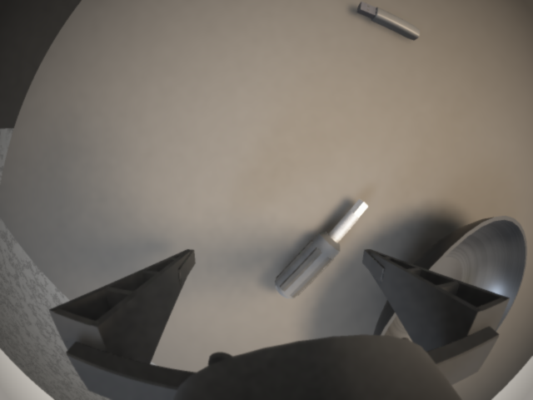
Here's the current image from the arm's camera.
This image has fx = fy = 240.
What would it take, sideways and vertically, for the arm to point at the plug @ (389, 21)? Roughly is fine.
The planar move that aligns the end effector with the plug @ (389, 21) is 0.08 m to the right and 0.16 m up.
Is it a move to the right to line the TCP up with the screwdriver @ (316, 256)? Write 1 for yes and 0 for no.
1
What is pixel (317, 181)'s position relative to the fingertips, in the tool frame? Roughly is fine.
Using the gripper's own axes, the move from the fingertips to pixel (317, 181) is 0.03 m to the right, 0.04 m up and 0.03 m forward.
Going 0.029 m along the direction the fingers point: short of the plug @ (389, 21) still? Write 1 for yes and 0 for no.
0
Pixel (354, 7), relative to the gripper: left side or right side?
With respect to the fingers, pixel (354, 7) is located on the right.
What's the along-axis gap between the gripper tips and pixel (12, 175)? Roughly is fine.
Depth-wise, along the approach, pixel (12, 175) lies in front of the fingers by 0.03 m.
